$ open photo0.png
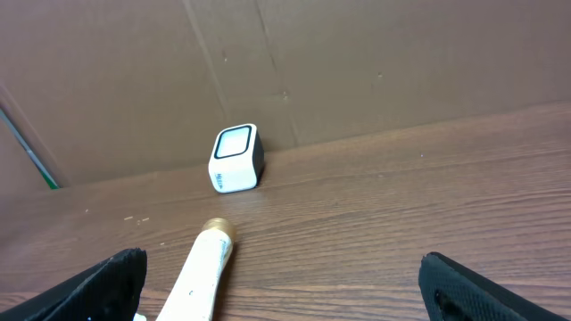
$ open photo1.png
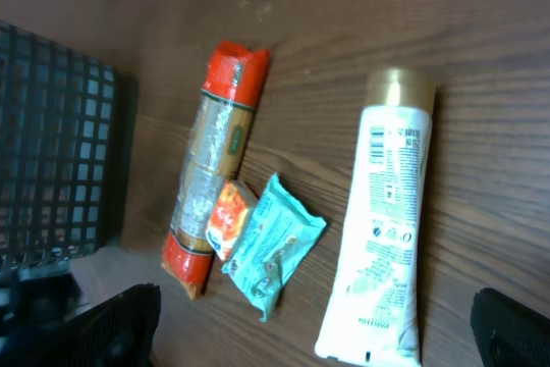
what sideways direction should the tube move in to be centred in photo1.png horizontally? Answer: Left
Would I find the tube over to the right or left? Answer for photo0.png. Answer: Left
